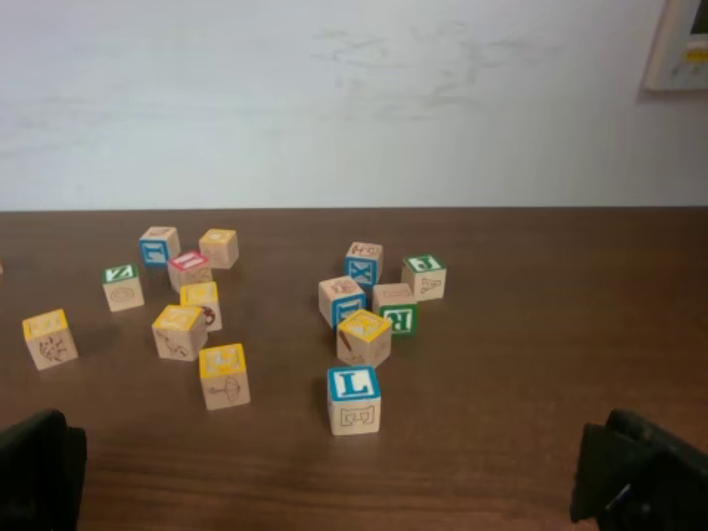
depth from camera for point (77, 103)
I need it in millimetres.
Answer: 559 mm
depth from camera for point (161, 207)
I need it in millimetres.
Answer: 631 mm
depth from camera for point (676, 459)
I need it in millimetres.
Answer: 75 mm
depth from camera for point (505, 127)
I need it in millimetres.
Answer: 588 mm
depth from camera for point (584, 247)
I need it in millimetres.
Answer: 549 mm
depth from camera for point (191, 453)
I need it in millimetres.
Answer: 295 mm
